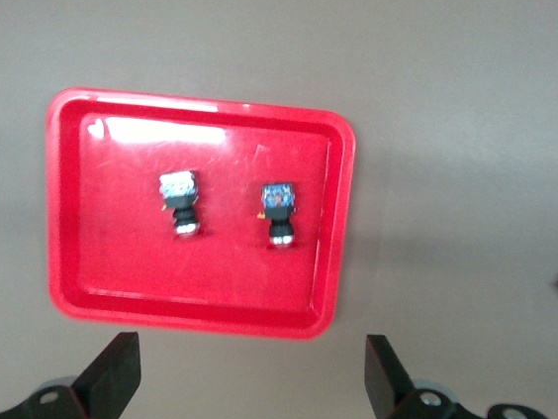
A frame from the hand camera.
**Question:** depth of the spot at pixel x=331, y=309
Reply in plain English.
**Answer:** Looks like 45.1 centimeters.

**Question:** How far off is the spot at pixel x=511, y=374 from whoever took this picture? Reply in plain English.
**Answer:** The spot at pixel x=511, y=374 sits about 49.8 centimeters away.

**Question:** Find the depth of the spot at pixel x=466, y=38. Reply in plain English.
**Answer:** The camera is 42.5 centimeters from the spot at pixel x=466, y=38.

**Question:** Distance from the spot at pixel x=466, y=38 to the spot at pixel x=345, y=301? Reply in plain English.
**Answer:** About 33.4 centimeters.

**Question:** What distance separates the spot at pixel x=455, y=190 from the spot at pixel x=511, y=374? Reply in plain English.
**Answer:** They're about 26.1 centimeters apart.

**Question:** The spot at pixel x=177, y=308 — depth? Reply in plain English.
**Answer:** Looks like 46.1 centimeters.

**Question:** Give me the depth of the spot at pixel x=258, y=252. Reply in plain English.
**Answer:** Roughly 46.2 centimeters from the viewpoint.

